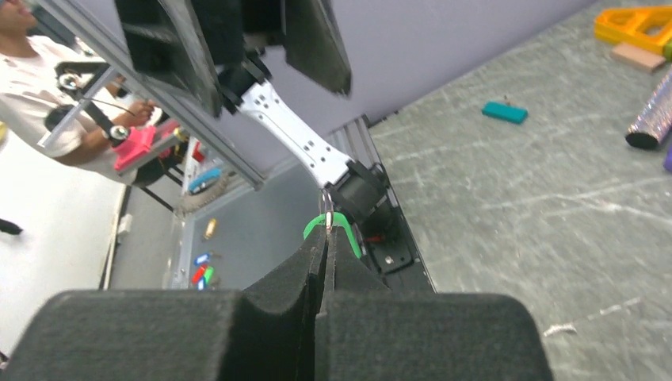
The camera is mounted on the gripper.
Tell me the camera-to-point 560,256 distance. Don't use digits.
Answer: Forty-five centimetres
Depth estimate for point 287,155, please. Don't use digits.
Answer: Eighty-three centimetres
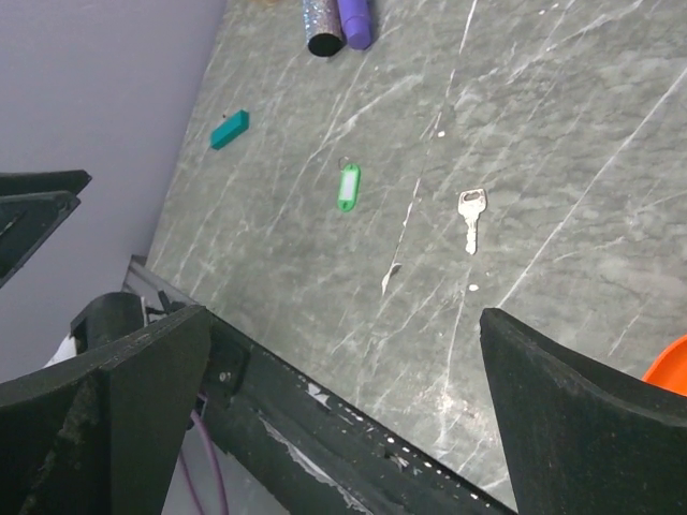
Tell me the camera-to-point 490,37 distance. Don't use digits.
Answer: Thirty-nine centimetres
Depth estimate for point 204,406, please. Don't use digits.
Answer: Fifty-seven centimetres
